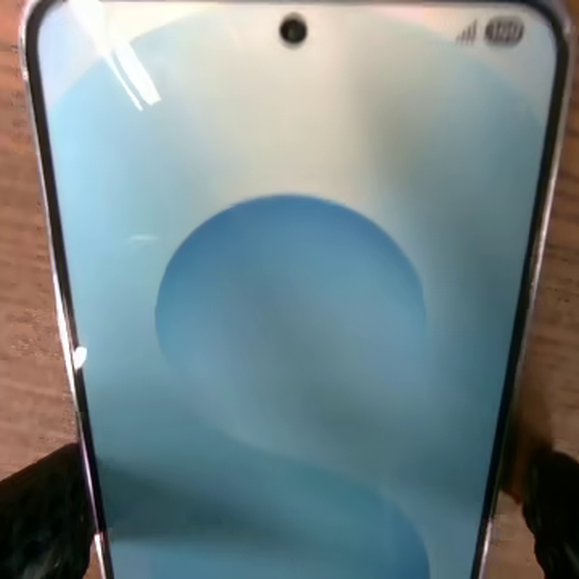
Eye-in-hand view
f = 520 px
Prompt: Where's the phone at pixel [298, 272] relative to you, gripper frame, all three ways? Round it.
Response: Left 0 cm, up 4 cm, back 0 cm.

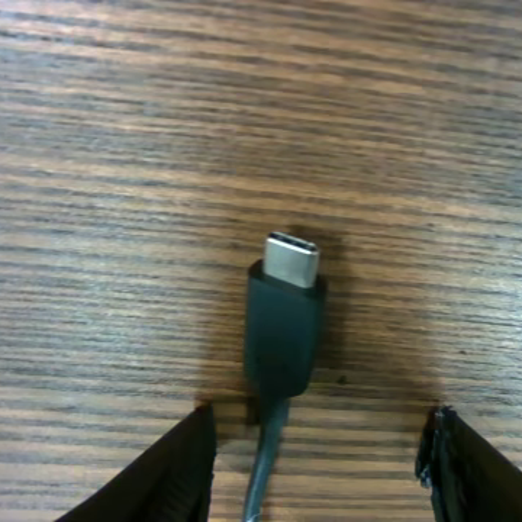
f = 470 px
Prompt: Where's the charger at pixel [287, 311] relative to you, gripper frame, all three ways? Round it.
Response: Left 1 cm, up 3 cm, back 1 cm.

